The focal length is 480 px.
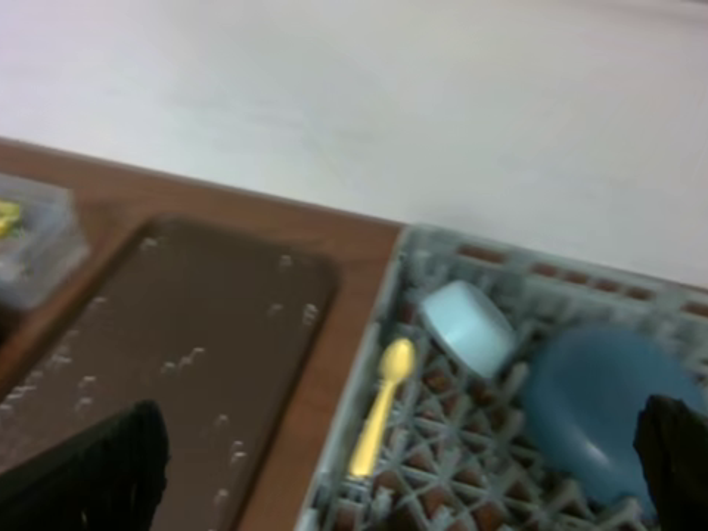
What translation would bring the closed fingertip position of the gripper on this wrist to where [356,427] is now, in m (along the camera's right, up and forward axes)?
(-0.004, -0.130, 0.396)

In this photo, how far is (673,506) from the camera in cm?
7.6

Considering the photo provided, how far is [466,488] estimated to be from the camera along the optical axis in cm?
47.6

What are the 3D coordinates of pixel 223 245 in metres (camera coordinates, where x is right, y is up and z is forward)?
(-0.184, 0.028, 0.702)

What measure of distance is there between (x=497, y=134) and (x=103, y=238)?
1.842 feet

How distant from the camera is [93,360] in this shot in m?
0.578

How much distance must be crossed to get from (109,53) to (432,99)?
1.430 feet

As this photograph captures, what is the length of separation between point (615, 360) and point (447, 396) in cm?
18.5

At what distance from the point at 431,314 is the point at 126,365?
35.8cm

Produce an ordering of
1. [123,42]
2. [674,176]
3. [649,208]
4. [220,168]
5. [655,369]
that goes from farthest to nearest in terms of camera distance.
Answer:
[220,168]
[123,42]
[649,208]
[674,176]
[655,369]

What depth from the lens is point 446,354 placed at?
0.582 m

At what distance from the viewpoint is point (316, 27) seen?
55.1 cm

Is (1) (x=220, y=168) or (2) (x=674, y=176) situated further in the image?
(1) (x=220, y=168)

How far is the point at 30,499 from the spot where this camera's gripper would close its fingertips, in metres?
0.058

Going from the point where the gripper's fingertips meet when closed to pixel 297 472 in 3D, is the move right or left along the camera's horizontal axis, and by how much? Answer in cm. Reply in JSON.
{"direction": "left", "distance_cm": 6.5}

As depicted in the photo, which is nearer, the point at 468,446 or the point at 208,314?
the point at 468,446

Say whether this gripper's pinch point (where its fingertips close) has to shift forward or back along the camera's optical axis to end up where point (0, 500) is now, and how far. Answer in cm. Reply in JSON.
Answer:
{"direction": "back", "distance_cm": 3.0}

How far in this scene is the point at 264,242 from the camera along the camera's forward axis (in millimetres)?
701

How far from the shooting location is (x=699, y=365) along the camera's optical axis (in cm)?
56.3

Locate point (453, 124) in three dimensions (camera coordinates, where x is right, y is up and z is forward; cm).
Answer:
(12.5, 17.6, 58.9)

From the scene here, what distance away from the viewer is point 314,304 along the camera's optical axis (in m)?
0.636

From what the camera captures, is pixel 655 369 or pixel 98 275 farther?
pixel 98 275

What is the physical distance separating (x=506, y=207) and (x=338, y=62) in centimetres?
29.4

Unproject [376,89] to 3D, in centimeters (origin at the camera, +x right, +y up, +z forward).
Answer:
(2.9, 21.6, 58.4)

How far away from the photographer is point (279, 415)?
53.8 cm

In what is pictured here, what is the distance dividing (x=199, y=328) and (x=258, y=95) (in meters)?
0.310

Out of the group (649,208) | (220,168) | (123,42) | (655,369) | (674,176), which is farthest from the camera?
(220,168)
